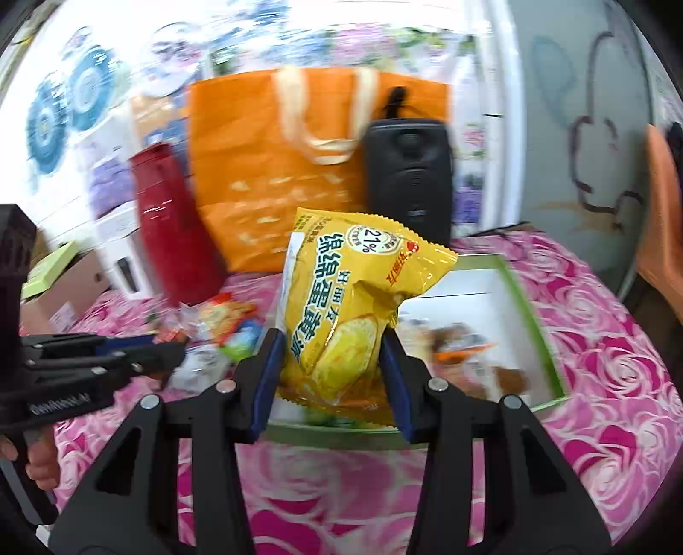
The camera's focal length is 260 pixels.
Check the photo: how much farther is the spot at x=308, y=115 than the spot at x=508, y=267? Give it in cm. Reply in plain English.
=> By about 6.9 centimetres.
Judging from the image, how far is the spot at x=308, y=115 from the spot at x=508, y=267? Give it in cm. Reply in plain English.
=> The distance is about 34.2 centimetres.
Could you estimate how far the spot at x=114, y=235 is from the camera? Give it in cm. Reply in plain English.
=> Approximately 48.4 centimetres.
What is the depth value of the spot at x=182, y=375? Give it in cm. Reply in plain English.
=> The camera is 26.6 centimetres from the spot at x=182, y=375.
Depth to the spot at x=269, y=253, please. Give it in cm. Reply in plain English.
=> 41.8 centimetres from the camera.
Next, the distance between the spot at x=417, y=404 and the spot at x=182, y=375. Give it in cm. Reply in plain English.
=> Looks like 29.7 centimetres.
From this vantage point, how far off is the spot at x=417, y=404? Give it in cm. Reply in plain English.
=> Its depth is about 7.2 centimetres.
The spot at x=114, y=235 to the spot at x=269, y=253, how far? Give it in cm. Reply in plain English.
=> It's about 44.3 centimetres.
